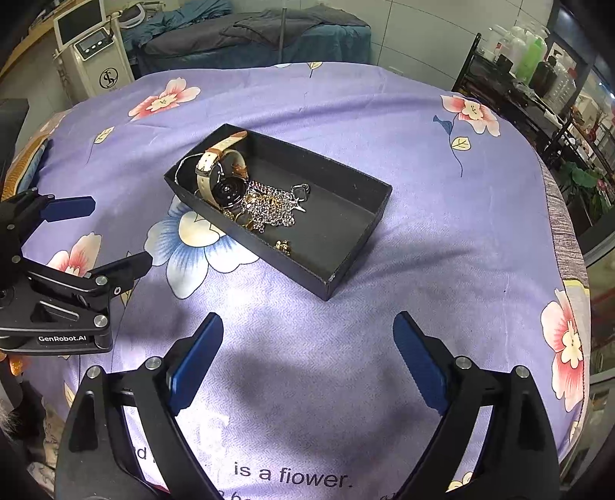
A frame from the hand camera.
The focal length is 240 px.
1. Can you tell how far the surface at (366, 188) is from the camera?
The distance from the camera to the surface at (366, 188) is 18.9 centimetres.
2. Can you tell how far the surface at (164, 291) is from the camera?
The distance from the camera to the surface at (164, 291) is 18.5 centimetres.
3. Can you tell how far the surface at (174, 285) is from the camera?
The distance from the camera to the surface at (174, 285) is 18.8 centimetres.
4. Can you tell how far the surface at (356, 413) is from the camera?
The distance from the camera to the surface at (356, 413) is 13.3 centimetres.
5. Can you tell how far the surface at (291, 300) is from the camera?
The distance from the camera to the surface at (291, 300) is 17.9 centimetres.
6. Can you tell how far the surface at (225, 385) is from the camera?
The distance from the camera to the surface at (225, 385) is 14.7 centimetres.
